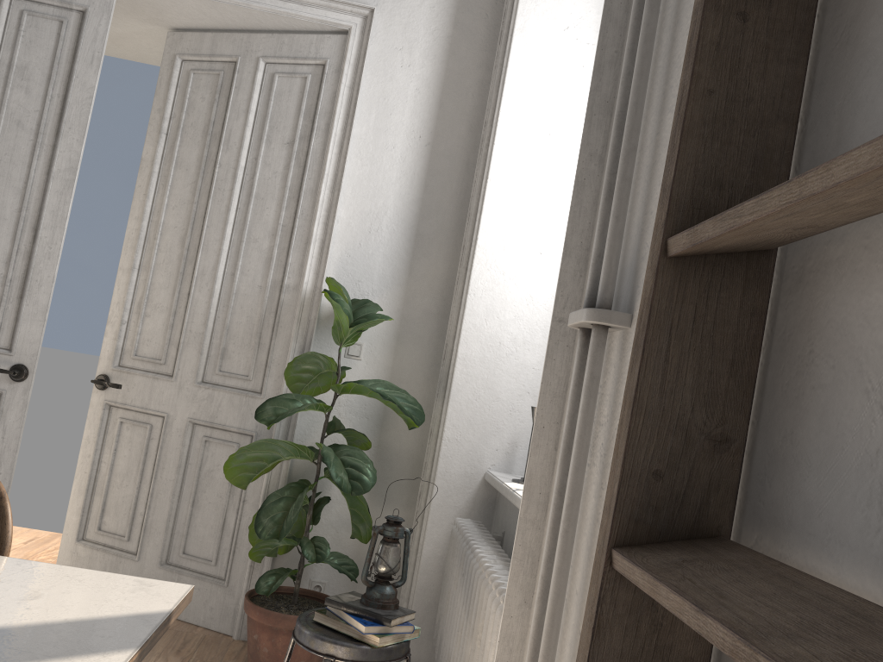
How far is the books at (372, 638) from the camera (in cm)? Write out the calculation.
Edge pixels: (314, 616), (417, 637)
Actual size ≈ 30.2 cm
Size in pixels = √((417 - 314)² + (637 - 616)²) = 105 px
Focal length ≈ 760 px
Distance = focal length · actual size / size in pixels = 760 · 30.2 / 105 = 218.6 cm
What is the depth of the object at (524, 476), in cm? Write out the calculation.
Edge pixels: (536, 406), (516, 482)
Actual size ≈ 29.6 cm
Size in pixels = √((536 - 516)² + (482 - 406)²) = 79 px
Distance = focal length · actual size / size in pixels = 760 · 29.6 / 79 = 284.8 cm
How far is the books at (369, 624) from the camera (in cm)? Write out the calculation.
Edge pixels: (328, 611), (414, 628)
Actual size ≈ 24.8 cm
Size in pixels = √((414 - 328)² + (628 - 611)²) = 88 px
Distance = focal length · actual size / size in pixels = 760 · 24.8 / 88 = 214.2 cm
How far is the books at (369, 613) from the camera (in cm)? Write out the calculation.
Edge pixels: (329, 595), (409, 620)
Actual size ≈ 23.6 cm
Size in pixels = √((409 - 329)² + (620 - 595)²) = 84 px
Distance = focal length · actual size / size in pixels = 760 · 23.6 / 84 = 213.5 cm
